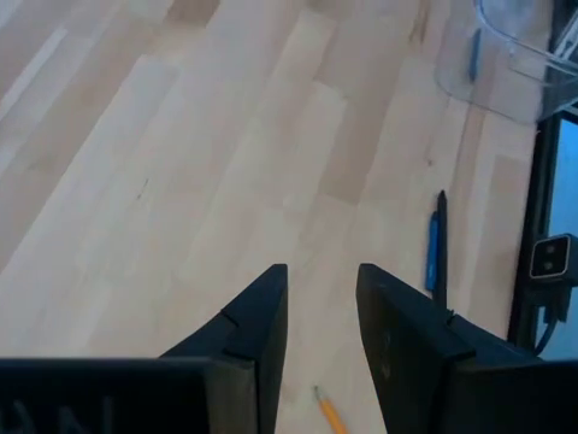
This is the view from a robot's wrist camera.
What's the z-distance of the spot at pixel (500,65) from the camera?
43.5 centimetres
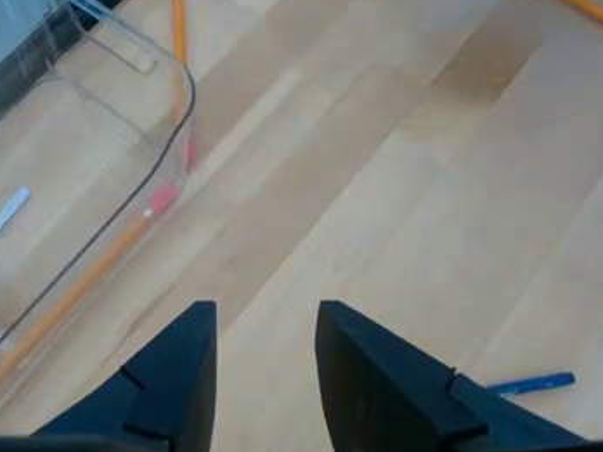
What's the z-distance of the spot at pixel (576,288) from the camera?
42.0 centimetres
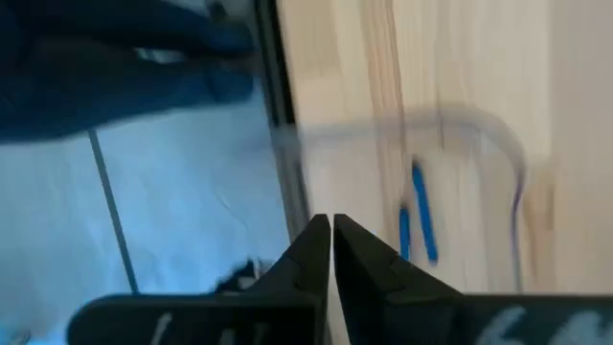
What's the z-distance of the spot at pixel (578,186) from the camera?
20.6 centimetres
